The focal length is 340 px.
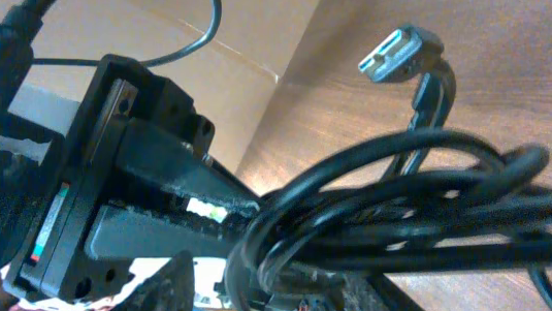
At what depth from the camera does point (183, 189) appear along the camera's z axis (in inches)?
4.93

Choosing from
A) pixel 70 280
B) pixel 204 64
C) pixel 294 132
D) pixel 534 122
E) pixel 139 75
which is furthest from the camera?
pixel 204 64

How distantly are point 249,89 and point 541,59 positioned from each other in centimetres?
71.6

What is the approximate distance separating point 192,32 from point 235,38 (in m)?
0.119

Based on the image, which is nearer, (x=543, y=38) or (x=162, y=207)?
(x=162, y=207)

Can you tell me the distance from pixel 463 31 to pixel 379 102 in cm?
16.4

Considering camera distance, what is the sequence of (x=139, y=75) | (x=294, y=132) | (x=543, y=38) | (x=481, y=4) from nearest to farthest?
(x=139, y=75) < (x=543, y=38) < (x=481, y=4) < (x=294, y=132)

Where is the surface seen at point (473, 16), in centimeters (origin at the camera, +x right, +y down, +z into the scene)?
(28.5, -20.2, 47.8)

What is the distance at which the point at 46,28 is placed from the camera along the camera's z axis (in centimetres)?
77.0

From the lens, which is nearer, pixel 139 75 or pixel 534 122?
pixel 139 75

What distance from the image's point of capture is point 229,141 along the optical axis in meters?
0.992

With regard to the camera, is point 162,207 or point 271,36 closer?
point 162,207

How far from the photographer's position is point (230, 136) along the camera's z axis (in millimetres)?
991

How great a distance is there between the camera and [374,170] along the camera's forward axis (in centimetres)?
52.8

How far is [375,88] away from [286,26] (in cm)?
46.6

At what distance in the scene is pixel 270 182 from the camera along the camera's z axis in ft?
2.650

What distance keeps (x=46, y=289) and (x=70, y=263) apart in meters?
0.012

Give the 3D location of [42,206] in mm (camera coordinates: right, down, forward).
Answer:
(-87, 19, 123)

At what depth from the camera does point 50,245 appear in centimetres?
12.2

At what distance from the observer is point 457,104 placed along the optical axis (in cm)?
44.3

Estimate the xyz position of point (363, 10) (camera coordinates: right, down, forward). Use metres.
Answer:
(0.198, -0.327, 0.748)

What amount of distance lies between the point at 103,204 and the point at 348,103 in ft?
1.922

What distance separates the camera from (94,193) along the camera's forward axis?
122 millimetres
